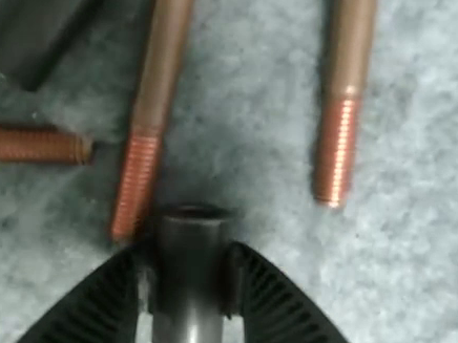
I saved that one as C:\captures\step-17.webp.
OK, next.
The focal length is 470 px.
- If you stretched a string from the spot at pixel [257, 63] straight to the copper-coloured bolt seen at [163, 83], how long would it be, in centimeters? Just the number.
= 2.5
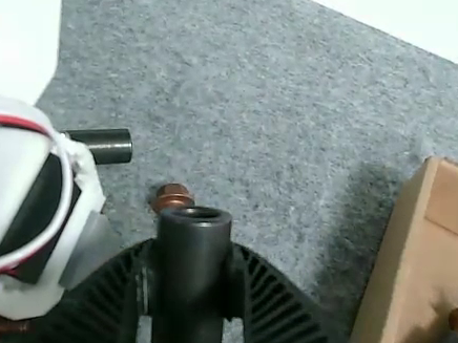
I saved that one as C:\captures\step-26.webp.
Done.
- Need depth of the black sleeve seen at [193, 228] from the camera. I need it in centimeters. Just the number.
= 11.4
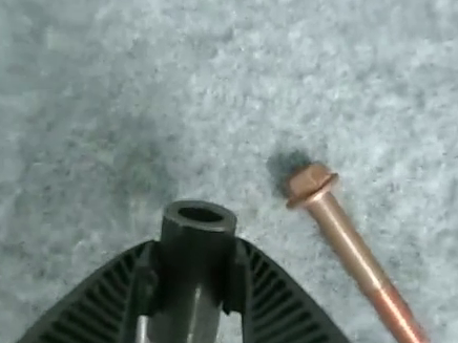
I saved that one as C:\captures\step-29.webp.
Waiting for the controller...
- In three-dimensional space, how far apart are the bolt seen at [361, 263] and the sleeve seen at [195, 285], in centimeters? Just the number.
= 7.0
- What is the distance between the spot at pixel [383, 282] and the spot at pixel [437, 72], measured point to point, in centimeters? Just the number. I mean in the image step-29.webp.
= 7.2
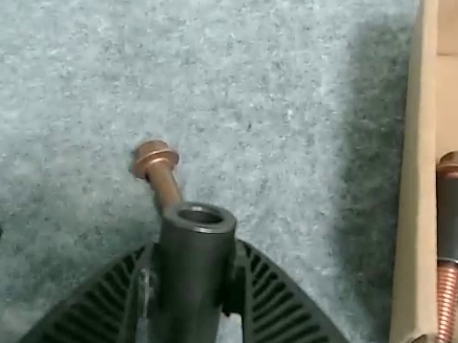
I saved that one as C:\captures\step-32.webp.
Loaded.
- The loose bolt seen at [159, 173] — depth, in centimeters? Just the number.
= 19.5
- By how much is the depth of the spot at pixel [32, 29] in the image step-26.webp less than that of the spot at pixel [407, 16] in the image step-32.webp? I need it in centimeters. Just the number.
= 12.1
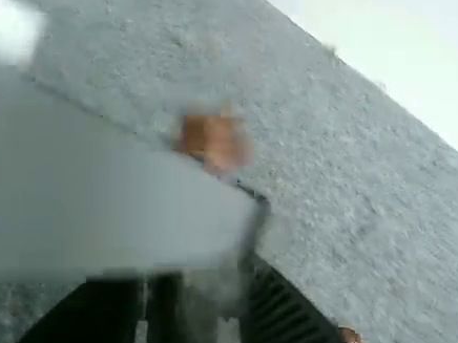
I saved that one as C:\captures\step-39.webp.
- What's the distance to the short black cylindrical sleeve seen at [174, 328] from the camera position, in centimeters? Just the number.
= 12.0
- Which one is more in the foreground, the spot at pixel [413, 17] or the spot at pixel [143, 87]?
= spot at pixel [143, 87]
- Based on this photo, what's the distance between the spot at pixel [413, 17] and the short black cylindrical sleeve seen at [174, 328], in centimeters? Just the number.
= 39.7
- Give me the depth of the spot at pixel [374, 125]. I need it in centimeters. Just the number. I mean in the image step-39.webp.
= 41.2
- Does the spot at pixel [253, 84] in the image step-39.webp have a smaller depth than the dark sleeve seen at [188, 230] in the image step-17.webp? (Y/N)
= N
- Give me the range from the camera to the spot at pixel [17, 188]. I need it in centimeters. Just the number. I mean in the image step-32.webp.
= 20.9
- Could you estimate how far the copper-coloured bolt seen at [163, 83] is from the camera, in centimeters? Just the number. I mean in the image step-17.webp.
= 10.9
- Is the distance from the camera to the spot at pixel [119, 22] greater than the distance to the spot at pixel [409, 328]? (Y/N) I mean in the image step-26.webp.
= Y
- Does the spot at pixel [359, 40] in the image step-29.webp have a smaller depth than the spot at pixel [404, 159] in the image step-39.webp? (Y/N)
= Y
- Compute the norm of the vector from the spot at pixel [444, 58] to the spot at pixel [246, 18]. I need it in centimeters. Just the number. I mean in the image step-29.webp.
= 6.8
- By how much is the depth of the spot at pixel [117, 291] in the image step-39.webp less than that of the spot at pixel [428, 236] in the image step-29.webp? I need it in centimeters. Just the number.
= 5.9
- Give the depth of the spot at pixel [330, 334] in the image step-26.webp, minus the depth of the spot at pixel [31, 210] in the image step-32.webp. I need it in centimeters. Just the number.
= -10.9
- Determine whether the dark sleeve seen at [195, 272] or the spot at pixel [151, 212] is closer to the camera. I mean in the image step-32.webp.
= dark sleeve seen at [195, 272]
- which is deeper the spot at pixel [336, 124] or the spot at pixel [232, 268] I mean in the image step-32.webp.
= spot at pixel [336, 124]
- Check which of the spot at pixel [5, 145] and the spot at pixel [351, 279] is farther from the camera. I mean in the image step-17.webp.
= spot at pixel [351, 279]
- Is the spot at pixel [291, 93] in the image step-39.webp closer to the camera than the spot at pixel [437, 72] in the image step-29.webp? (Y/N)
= N
